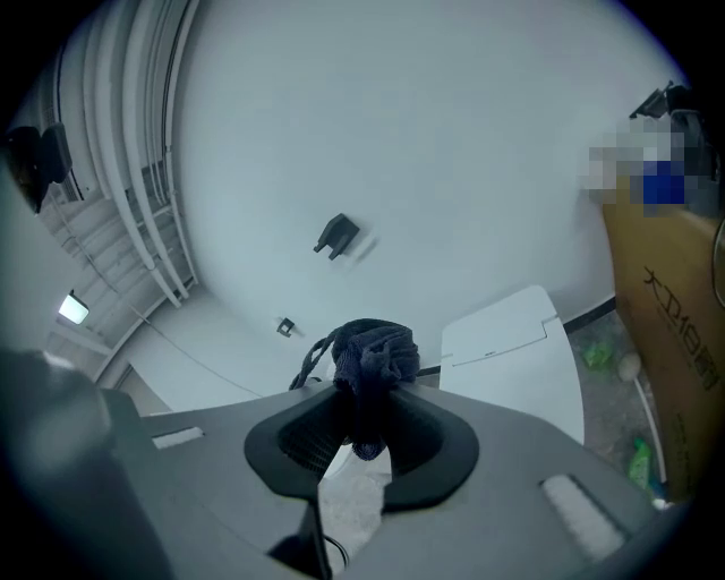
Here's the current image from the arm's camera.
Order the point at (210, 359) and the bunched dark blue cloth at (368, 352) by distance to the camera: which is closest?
I'd say the bunched dark blue cloth at (368, 352).
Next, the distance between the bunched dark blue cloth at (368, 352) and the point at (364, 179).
approx 60.7 cm
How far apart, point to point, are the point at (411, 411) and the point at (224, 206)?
Close to 132.7 cm.
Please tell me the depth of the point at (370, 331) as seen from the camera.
9.0 cm, roughly.
